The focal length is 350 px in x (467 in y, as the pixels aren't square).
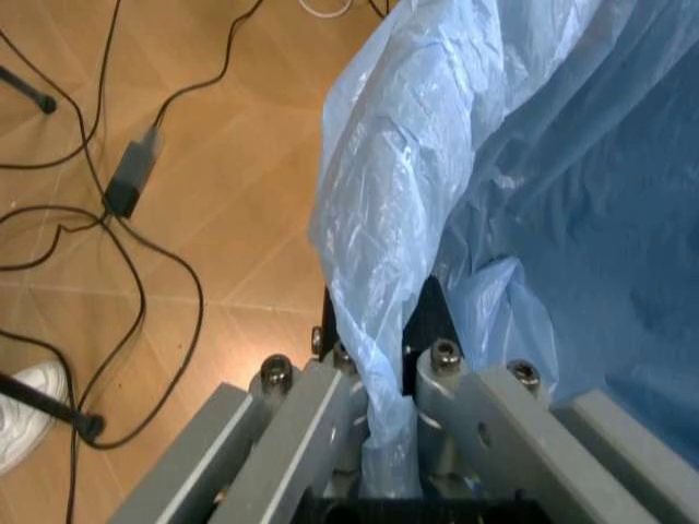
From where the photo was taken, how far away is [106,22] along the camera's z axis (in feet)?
3.000

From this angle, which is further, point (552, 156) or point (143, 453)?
point (143, 453)

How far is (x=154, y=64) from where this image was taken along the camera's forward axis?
88.8 cm

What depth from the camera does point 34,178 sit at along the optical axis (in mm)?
767

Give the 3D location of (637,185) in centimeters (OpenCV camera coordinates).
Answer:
(14.7, -2.9, 17.7)

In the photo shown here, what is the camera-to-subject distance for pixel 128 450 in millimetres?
625

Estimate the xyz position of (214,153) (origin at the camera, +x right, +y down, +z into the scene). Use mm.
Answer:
(-310, -190, 826)

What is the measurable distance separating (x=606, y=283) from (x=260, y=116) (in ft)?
2.637

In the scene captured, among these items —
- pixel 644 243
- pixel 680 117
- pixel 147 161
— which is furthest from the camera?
pixel 147 161

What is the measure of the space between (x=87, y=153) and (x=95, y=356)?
14.12 inches

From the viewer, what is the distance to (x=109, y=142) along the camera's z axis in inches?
31.91

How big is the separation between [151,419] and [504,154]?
2.257 ft

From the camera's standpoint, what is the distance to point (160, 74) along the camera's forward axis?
2.886ft

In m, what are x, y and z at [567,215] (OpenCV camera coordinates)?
(0.129, -0.020, 0.205)

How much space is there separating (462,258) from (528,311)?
0.054 metres

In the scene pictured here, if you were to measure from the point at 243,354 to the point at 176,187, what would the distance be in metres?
0.331

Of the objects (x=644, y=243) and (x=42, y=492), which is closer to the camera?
(x=644, y=243)

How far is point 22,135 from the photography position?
31.34 inches

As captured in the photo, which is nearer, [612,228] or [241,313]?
[612,228]

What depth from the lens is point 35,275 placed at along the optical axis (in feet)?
2.308

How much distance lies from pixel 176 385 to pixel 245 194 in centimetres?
33.3

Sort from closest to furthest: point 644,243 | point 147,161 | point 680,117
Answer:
point 680,117, point 644,243, point 147,161

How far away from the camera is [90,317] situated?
0.689 meters
